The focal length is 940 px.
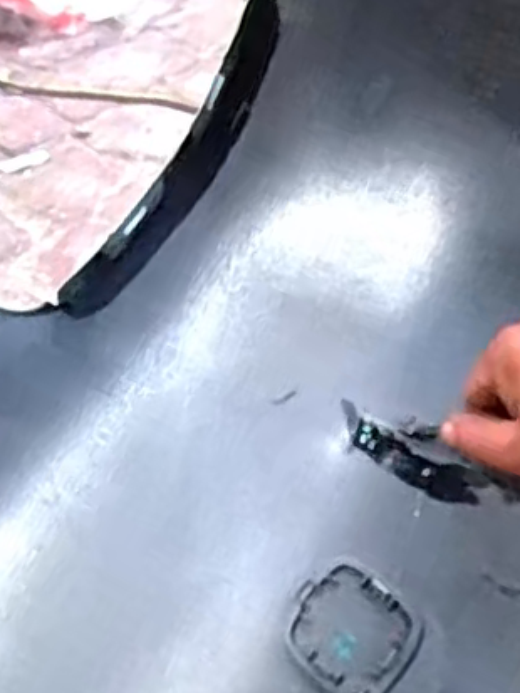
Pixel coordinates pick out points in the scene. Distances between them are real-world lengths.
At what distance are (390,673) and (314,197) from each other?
0.967 ft

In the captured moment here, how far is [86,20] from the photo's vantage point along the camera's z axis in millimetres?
1257

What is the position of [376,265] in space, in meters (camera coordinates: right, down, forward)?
(0.075, -0.052, 0.608)

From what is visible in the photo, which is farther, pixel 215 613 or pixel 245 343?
pixel 245 343

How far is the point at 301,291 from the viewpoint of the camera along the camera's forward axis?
615mm

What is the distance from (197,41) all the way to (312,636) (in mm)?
926

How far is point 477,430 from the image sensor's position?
515 mm

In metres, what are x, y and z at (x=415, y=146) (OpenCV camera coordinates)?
(0.100, -0.129, 0.606)

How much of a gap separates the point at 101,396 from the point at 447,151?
274 mm

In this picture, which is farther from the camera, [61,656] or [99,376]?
[99,376]

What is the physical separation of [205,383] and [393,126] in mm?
207

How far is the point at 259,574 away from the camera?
55.2cm

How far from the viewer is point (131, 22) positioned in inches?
50.15

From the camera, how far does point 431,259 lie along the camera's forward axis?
0.601m

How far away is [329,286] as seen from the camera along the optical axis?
2.005ft

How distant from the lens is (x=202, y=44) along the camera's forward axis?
124.9 cm

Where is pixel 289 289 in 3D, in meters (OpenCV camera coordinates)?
(0.019, -0.037, 0.618)

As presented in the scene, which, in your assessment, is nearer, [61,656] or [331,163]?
[61,656]

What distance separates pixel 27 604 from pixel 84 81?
79.2 centimetres

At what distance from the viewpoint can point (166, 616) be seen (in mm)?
558

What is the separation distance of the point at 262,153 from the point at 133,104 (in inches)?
22.79
